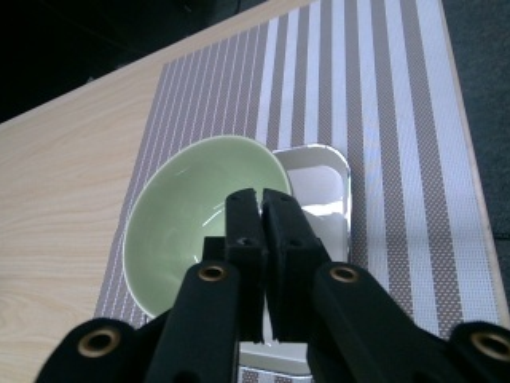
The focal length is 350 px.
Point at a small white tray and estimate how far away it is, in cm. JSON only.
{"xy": [313, 163], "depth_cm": 25.7}
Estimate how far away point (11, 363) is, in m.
0.355
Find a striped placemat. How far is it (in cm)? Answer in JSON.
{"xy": [333, 77], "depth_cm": 29.1}
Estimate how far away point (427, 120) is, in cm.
23.0
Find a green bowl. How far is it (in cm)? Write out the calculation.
Position in the image: (227, 163)
Opposite edges: (126, 274), (260, 146)
Size in the image = sqrt((260 - 126)**2 + (274 - 146)**2) = 185 px
True size ~ 11.8 cm
Depth = focal length * true size / size in the image = 350 * 11.8 / 185 = 22.3 cm
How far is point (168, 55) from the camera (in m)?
0.460
